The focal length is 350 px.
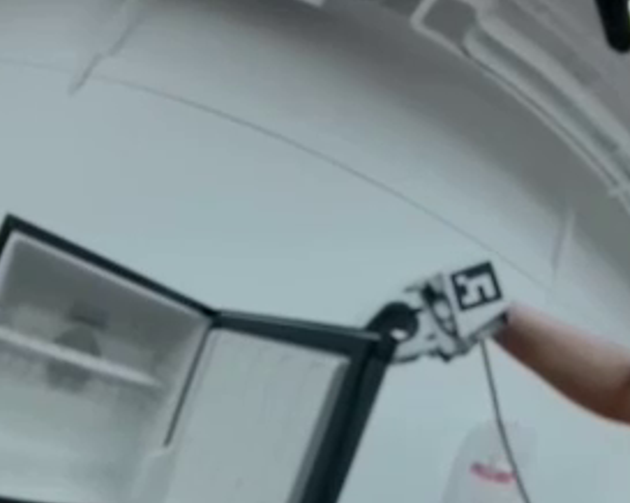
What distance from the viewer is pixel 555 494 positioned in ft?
4.490

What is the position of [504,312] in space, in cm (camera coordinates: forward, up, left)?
(35.1, -5.7, -20.7)

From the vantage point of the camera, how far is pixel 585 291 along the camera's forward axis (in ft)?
6.073

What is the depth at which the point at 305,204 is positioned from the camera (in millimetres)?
1569

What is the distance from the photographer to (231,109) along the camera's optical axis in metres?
1.641

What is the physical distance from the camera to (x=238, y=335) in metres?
0.545

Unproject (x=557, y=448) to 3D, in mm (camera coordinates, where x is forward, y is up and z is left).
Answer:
(1461, -1001, -1378)

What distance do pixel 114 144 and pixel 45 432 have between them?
1.261 meters

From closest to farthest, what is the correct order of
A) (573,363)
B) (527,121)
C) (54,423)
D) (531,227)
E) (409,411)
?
(573,363), (54,423), (409,411), (531,227), (527,121)

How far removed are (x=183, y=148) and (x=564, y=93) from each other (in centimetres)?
172.0

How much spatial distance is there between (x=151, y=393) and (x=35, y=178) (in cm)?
125.2

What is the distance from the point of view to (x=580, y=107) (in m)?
1.483

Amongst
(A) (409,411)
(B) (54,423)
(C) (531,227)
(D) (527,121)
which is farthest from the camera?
(D) (527,121)

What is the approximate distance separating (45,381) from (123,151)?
1.136 m

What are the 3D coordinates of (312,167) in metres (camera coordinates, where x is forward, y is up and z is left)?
(1.636, 0.379, 0.011)

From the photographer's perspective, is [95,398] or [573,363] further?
[95,398]

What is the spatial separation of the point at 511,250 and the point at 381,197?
77.6cm

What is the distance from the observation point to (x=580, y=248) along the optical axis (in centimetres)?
194.5

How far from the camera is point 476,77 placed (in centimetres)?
212.2

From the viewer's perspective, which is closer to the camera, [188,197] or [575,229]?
[188,197]

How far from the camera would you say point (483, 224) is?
1779 mm

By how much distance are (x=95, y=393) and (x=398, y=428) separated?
1.170 meters

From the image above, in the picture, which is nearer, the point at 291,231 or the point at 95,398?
the point at 95,398
